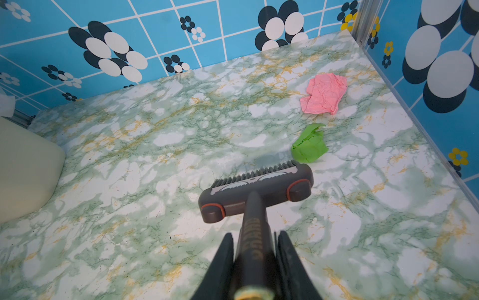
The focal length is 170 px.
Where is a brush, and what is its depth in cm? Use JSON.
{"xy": [255, 192], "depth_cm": 15.4}
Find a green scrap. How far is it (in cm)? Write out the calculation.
Location: (309, 144)
Edge pixels: (306, 127), (311, 162)
Size in the image = √((311 − 306)² + (162 − 127)²) = 35 px
Real size ≈ 7.6 cm
Depth = focal length × real size / size in the image = 170 × 7.6 / 35 = 36.9 cm
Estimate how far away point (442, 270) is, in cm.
23.3
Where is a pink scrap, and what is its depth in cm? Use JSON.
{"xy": [324, 94], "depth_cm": 38.0}
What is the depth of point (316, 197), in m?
0.307
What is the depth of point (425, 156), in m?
0.306
